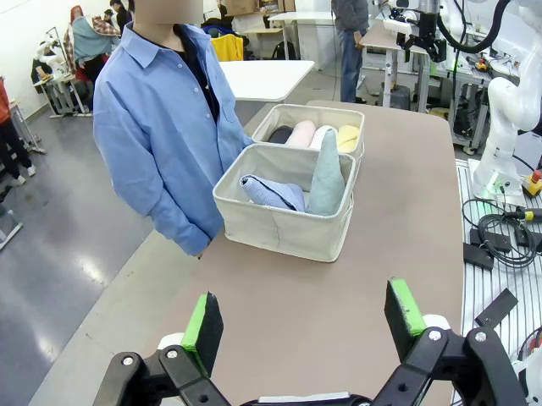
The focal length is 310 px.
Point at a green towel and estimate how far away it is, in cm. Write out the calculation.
Location: (328, 185)
Opposite edges: (315, 171), (342, 176)
Size in the image = sqrt((342 - 315)^2 + (176 - 171)^2) = 27 px
Physical size: about 6.2 cm
Depth = focal length * physical size / size in the image = 310 * 6.2 / 27 = 71.2 cm
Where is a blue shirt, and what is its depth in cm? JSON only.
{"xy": [164, 148], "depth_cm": 64.7}
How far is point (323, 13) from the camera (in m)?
3.602
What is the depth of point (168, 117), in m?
0.610
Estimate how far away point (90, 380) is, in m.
1.265
